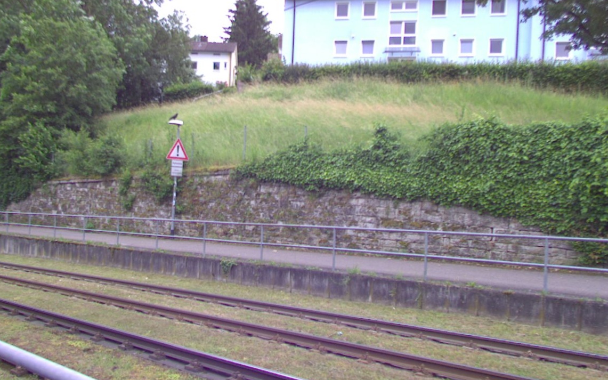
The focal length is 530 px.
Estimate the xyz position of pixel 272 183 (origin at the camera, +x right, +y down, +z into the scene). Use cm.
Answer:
(-98, -19, 1603)

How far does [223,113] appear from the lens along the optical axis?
22101 millimetres

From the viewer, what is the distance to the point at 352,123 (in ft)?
57.8

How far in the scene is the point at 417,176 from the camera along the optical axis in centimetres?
1310

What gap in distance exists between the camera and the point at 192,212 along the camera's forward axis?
1785 cm

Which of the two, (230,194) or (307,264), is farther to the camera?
(230,194)

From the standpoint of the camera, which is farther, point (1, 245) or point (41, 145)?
point (41, 145)

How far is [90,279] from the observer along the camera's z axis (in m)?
13.8

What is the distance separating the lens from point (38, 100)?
25.9 m

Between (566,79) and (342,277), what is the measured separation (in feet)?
73.3

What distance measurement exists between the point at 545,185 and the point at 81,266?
13543 mm

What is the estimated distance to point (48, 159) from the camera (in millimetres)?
25135

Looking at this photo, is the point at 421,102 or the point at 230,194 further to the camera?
the point at 421,102

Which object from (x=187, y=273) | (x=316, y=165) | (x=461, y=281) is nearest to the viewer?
(x=461, y=281)

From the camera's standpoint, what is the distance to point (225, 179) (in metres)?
17.3

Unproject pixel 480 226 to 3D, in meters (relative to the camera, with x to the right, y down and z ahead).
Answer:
(3.87, 0.79, 12.09)

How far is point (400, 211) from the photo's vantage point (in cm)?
1334

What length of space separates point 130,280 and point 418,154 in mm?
8203

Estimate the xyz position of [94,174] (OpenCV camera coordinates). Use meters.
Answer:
(-8.94, -0.65, 22.05)

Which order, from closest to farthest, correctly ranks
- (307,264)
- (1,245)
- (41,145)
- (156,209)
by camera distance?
(307,264) < (156,209) < (1,245) < (41,145)

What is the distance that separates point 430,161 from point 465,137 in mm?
967

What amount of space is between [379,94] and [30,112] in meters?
16.6

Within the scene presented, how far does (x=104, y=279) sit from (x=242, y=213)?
4.55 meters
